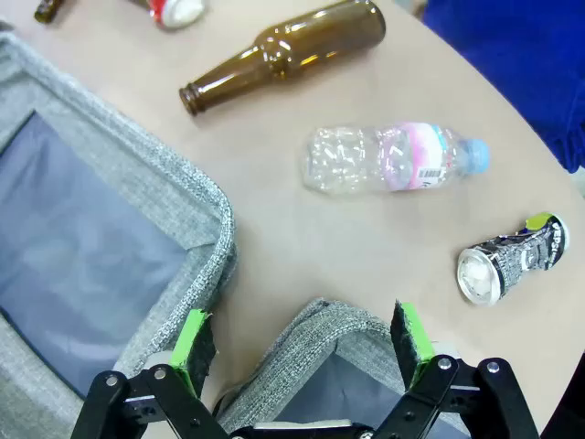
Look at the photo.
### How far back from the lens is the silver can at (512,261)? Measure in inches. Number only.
9.4

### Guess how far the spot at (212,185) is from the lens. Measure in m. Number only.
0.167

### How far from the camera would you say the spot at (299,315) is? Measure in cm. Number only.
25.4

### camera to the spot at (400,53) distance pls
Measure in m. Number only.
0.311

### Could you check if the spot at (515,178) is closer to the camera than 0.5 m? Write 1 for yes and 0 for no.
1

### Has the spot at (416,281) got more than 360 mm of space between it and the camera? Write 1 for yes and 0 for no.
0

